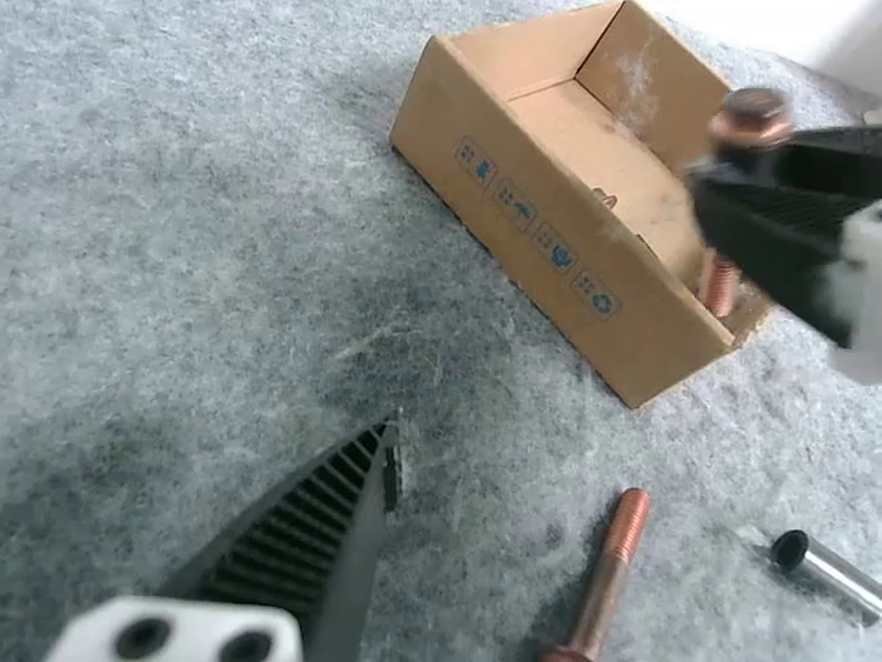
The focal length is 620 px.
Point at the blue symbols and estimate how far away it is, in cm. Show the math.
Location: (561, 257)
Edge pixels: (538, 231), (572, 266)
Size in pixels = √((572 - 538)² + (266 - 231)²) = 49 px
Actual size ≈ 1.8 cm
Depth = focal length · actual size / size in pixels = 620 · 1.8 / 49 = 22.8 cm
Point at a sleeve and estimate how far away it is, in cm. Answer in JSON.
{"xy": [826, 568], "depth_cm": 21.5}
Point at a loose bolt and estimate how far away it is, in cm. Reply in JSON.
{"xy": [605, 579], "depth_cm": 18.8}
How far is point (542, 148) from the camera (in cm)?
21.5
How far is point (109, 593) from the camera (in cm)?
14.5
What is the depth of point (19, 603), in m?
0.14
